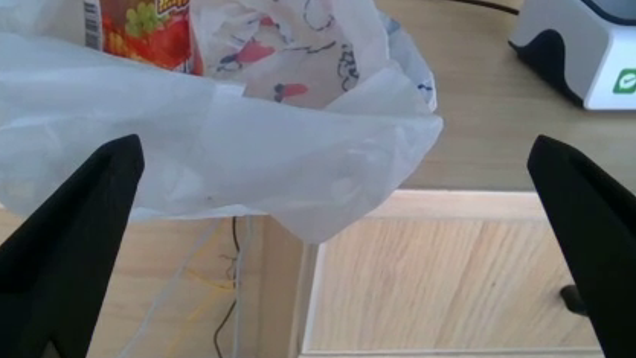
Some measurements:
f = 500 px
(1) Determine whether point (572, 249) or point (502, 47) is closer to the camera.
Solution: point (572, 249)
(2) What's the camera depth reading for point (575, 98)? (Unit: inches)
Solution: 13.8 inches
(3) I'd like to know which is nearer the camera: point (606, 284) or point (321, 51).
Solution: point (606, 284)
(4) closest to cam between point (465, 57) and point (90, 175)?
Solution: point (90, 175)
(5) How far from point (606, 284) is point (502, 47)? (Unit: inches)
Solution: 13.9 inches
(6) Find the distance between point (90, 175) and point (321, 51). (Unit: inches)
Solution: 10.9 inches
